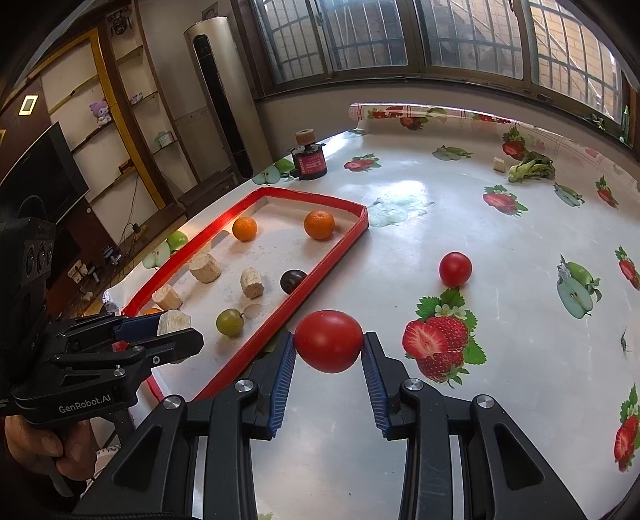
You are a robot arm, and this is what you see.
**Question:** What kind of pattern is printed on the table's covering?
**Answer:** Fruit, including strawberries

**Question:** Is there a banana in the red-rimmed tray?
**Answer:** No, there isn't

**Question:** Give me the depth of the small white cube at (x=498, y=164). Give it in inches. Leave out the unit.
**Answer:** 13.4

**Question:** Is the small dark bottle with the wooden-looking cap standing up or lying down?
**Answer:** The bottle is standing upright.

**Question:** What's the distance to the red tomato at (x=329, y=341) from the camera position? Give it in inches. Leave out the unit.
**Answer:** 4.2

